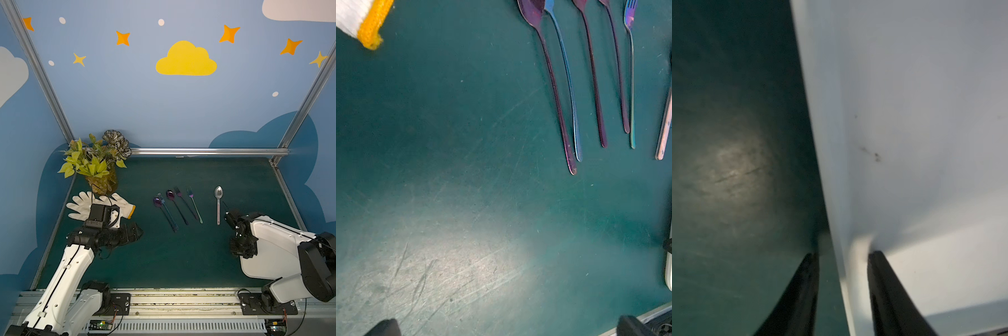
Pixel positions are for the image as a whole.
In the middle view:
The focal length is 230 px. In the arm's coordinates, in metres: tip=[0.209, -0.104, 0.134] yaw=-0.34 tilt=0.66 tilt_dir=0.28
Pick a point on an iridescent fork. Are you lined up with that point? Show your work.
Iridescent fork: at (632, 17)
Going straight down, the gripper lands at: (434, 233)
Gap right in the image ≈ 0.275 m
Gap up in the image ≈ 0.245 m
Image right, in the arm's axes = (cos(yaw), sin(yaw)) = (cos(-0.34), sin(-0.34)) = (0.943, -0.333)
Image up, in the arm's axes = (-sin(yaw), cos(yaw)) = (0.333, 0.943)
Move = gap right × image right + gap up × image up = 0.275 × (0.943, -0.333) + 0.245 × (0.333, 0.943) = (0.341, 0.139) m
New position = tip + move = (0.209, -0.104) + (0.341, 0.139) = (0.550, 0.035) m
Length of the move = √(0.341² + 0.139²) = 0.368 m
Lined up (within 0.02 m)? 0.368 ≥ 0.02, so no
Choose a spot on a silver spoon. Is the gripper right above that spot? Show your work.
Silver spoon: at (667, 114)
Going straight down, the gripper lands at: (434, 233)
Gap right in the image ≈ 0.385 m
Gap up in the image ≈ 0.131 m
Image right, in the arm's axes = (cos(yaw), sin(yaw)) = (cos(-0.34), sin(-0.34)) = (0.943, -0.333)
Image up, in the arm's axes = (-sin(yaw), cos(yaw)) = (0.333, 0.943)
Move = gap right × image right + gap up × image up = 0.385 × (0.943, -0.333) + 0.131 × (0.333, 0.943) = (0.407, -0.005) m
New position = tip + move = (0.209, -0.104) + (0.407, -0.005) = (0.616, -0.109) m
Length of the move = √(0.407² + (-0.005)²) = 0.407 m
Lined up (within 0.02 m)? 0.407 ≥ 0.02, so no
